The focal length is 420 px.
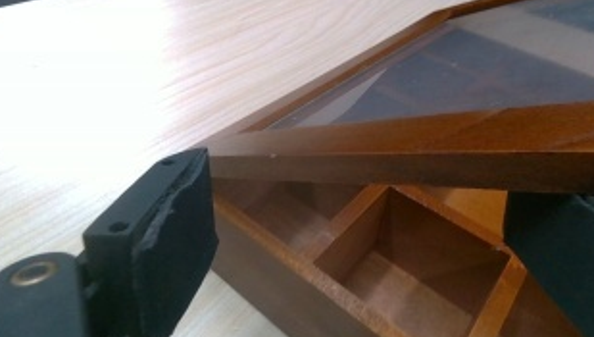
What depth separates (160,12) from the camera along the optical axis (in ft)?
1.432

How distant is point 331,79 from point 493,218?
0.408 ft

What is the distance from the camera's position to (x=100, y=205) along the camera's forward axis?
0.242 m

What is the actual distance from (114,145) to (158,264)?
0.229 meters

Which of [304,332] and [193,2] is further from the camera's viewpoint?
[193,2]

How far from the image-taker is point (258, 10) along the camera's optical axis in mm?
456

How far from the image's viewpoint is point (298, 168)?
0.122 meters

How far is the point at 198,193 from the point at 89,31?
0.378 m

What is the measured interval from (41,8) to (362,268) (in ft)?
1.375

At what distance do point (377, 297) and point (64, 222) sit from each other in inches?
6.68

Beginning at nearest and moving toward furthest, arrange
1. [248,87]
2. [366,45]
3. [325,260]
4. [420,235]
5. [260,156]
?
[260,156] < [325,260] < [420,235] < [248,87] < [366,45]

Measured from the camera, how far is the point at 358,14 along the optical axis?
466mm

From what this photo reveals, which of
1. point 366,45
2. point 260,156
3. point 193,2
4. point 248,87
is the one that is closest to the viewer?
point 260,156

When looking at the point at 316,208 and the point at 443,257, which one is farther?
the point at 316,208

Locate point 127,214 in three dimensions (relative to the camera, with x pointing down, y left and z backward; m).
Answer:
(0.008, 0.028, -0.071)

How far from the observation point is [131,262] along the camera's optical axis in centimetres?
6.7

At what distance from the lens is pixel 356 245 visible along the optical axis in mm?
194

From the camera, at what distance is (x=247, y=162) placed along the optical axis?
5.80 inches

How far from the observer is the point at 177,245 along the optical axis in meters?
0.079

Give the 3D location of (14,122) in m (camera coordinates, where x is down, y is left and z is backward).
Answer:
(-0.032, 0.191, -0.290)

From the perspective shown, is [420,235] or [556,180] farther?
[420,235]

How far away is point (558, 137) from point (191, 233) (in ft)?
0.237

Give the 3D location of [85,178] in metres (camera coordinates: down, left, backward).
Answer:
(0.005, 0.126, -0.256)
